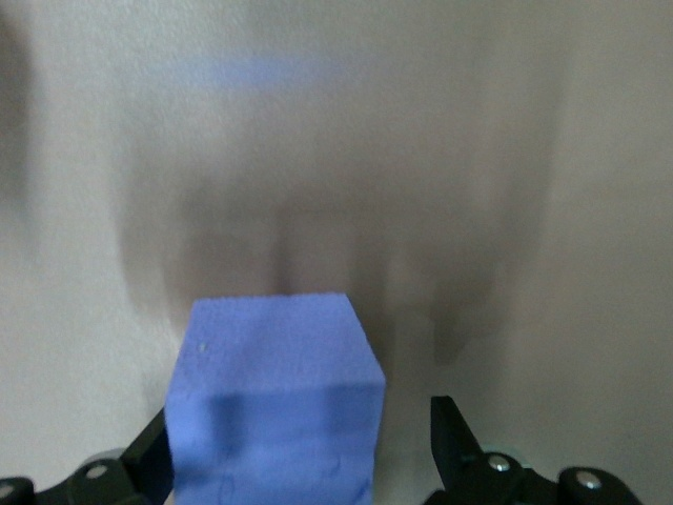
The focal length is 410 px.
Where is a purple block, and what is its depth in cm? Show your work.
Pixel: (274, 400)
Edges: (166, 399), (382, 399)
Size in the image = 382 − 166 = 216 px
Physical size ≈ 5.4 cm
Depth = focal length × physical size / size in the image = 410 × 5.4 / 216 = 10.2 cm
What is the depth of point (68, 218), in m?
0.14
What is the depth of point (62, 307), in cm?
14.8
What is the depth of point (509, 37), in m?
0.14
